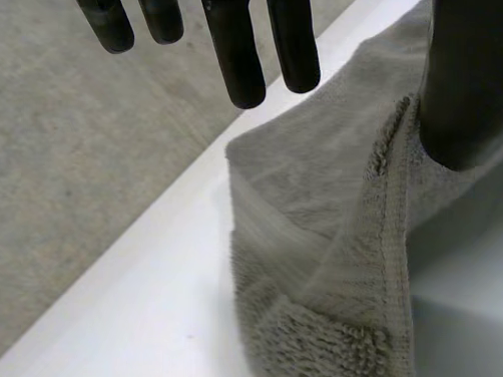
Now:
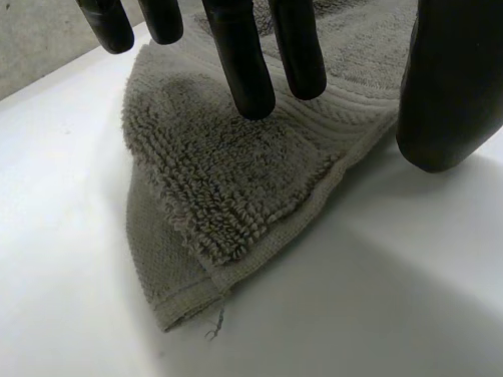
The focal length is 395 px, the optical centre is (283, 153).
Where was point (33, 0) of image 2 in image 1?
[89, 181]
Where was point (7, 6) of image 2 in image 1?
[68, 194]
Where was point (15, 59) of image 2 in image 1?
[81, 240]
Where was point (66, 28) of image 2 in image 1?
[121, 197]
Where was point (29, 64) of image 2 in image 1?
[94, 241]
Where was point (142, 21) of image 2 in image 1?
[186, 169]
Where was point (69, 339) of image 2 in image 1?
out of view
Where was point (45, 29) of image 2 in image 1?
[103, 204]
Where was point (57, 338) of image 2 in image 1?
out of view
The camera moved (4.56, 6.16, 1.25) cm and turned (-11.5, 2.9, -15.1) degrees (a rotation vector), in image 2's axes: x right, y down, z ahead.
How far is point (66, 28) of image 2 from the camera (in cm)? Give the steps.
Match in image 1: (121, 197)
Lens distortion: small
With the camera's turn undone = (121, 197) rotated by (11.5, -2.9, 15.1) degrees = (100, 71)
Disparity in y = 71 - 28 = 43 px
Pixels from centre = 71 - 153 = -82 px
Depth = (focal length × move down - pixels from centre × move ahead) / disparity = (395 × 6.16 - (-82) × 1.25) / 43 = (2433.2 - (-102.5)) / 43 = 2535.7 / 43 = 59.0 cm
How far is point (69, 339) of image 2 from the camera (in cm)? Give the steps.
Match in image 1: out of view, so can't triangulate
Depth by eye ≈ 17.4 cm
